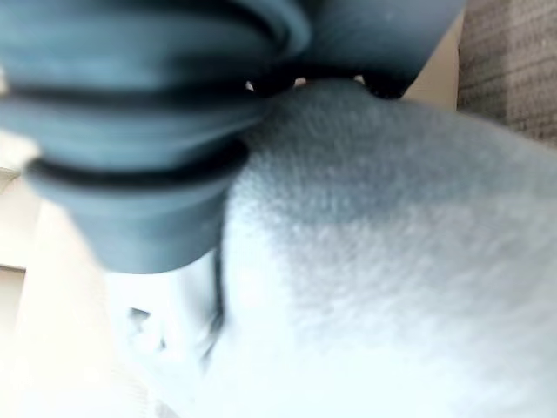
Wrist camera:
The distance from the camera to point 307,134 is 7 cm.
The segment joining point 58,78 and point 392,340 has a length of 9 cm.
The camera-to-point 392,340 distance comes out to 6 cm.
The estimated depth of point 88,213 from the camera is 6 cm.
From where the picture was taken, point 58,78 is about 5 cm away.
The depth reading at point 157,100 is 5 cm.
